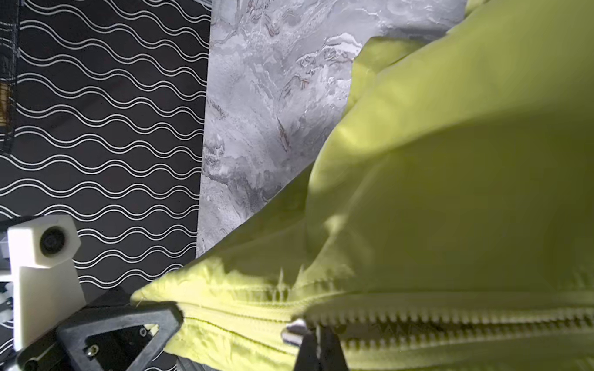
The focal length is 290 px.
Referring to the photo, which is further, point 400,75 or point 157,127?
point 157,127

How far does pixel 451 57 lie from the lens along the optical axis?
144mm

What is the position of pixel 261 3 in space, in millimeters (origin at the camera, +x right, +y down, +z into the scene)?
(-53, -266, 460)

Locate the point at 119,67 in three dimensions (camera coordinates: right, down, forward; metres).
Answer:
(-0.341, -0.214, 0.596)

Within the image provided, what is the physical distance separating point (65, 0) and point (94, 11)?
0.041 metres

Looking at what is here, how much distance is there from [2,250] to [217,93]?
0.422 metres

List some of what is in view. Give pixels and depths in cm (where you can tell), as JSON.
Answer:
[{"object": "zipper", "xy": [232, 314], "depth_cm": 16.0}, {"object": "teeth", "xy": [504, 321]}]

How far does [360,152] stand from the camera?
0.601 ft

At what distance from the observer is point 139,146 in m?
0.623

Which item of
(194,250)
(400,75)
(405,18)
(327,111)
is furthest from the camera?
(194,250)

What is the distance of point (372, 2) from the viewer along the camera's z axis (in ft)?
0.941

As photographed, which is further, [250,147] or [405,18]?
[250,147]

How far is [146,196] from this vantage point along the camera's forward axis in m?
0.636

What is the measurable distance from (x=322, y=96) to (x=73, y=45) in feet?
1.627

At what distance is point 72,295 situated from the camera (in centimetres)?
24.7

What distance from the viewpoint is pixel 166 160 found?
654 millimetres

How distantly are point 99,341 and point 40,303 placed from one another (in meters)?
0.049

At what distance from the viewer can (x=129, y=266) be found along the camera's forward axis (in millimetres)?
624
